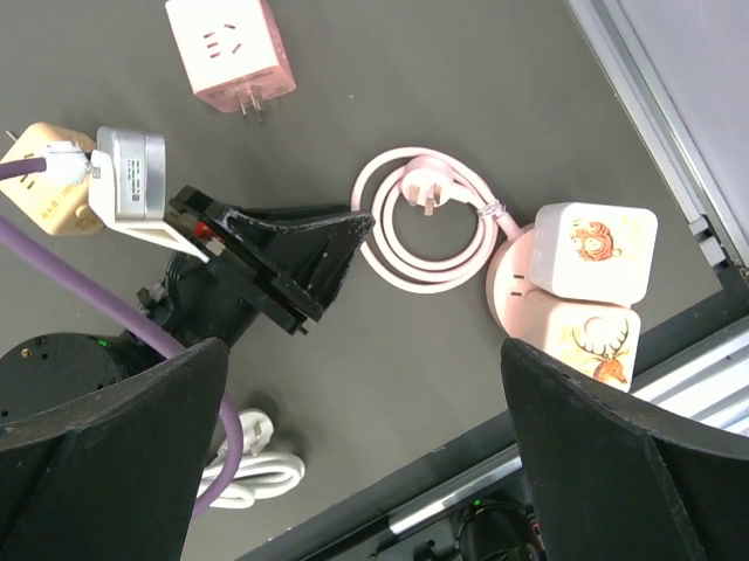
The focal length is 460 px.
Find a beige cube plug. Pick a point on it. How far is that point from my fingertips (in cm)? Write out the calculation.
Where the fingertips would meet: pixel (362, 346), depth ≈ 14.9 cm
Beige cube plug: pixel (589, 336), depth ≈ 27.3 cm
Ahead = object depth − fingertip depth = 27.3 − 14.9 = 12.4 cm
Right of the fingertips ≈ 13.2 cm
Down from the fingertips ≈ 1.1 cm
Total distance = √(ahead² + right² + down²) = √(12.4² + 13.2² + 1.1²) = 18.1 cm
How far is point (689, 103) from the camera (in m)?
0.34
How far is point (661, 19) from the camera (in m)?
0.32
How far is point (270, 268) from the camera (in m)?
0.27
